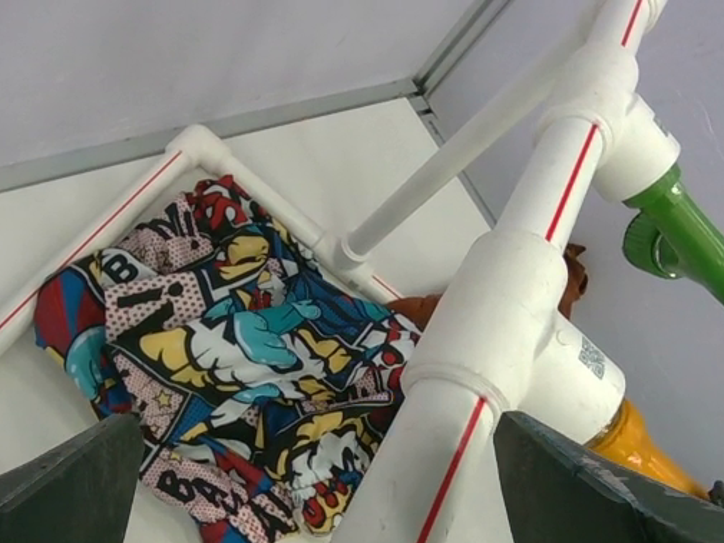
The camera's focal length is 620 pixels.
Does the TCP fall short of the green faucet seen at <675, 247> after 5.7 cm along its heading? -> yes
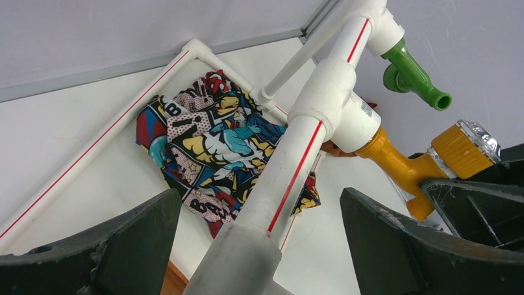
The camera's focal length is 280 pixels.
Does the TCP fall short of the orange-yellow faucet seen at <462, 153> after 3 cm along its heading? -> yes
